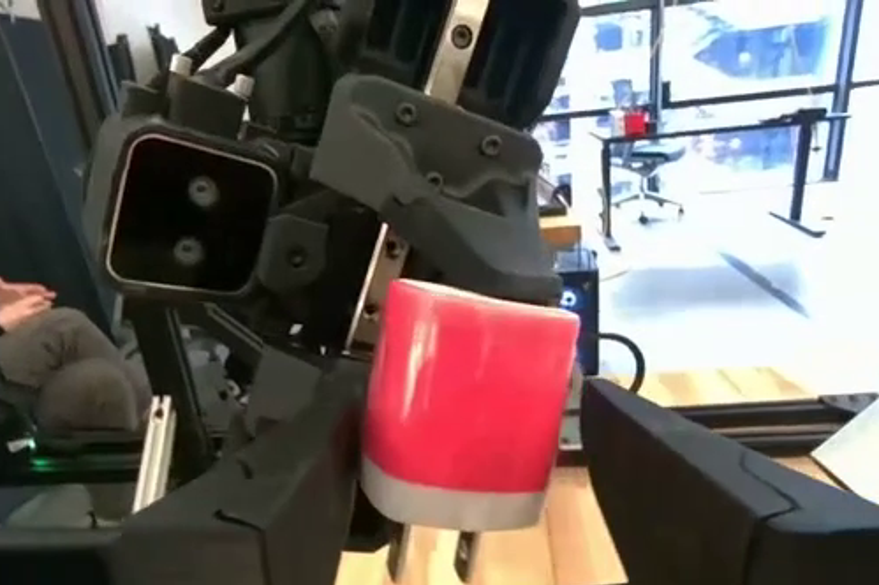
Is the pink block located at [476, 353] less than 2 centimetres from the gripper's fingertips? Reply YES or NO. NO
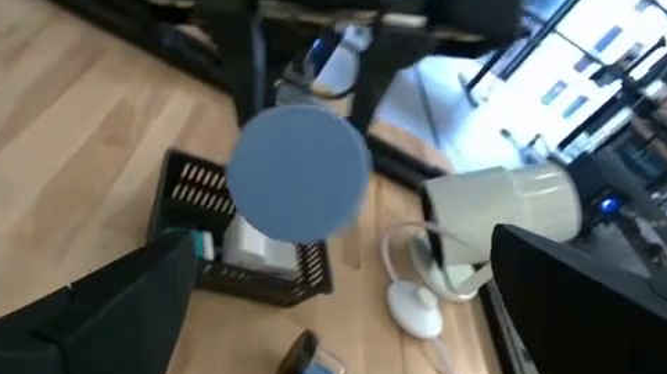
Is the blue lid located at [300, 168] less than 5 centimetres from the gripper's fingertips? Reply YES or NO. YES
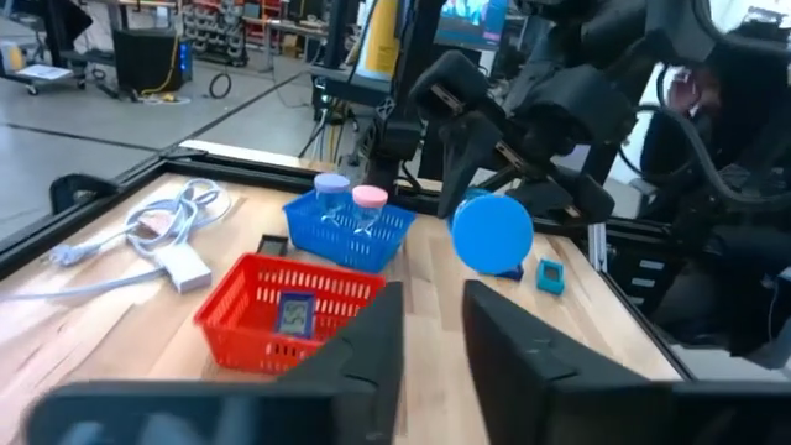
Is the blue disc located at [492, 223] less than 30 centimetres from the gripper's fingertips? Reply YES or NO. YES
